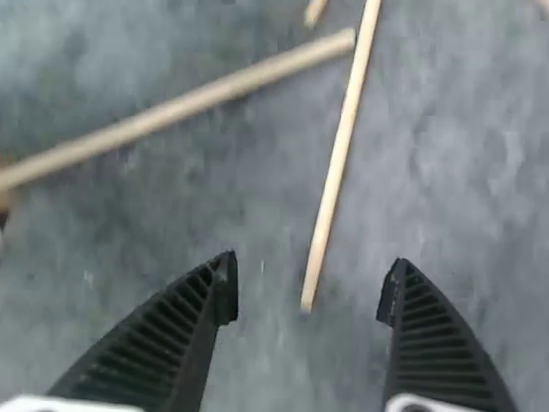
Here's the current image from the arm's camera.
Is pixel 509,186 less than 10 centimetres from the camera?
no

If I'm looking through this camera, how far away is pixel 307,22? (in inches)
around 7.3 inches

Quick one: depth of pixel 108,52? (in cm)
around 18.4 centimetres

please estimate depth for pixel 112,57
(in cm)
around 18.4 centimetres

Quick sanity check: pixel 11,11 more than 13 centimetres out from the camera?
yes

